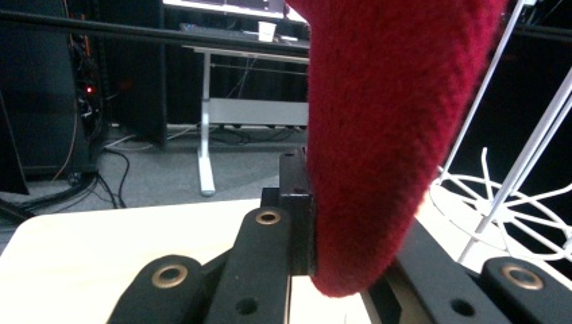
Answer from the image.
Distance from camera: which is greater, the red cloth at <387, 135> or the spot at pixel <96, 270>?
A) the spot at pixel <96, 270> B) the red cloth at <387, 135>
A

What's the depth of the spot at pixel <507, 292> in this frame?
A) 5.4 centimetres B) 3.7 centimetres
A

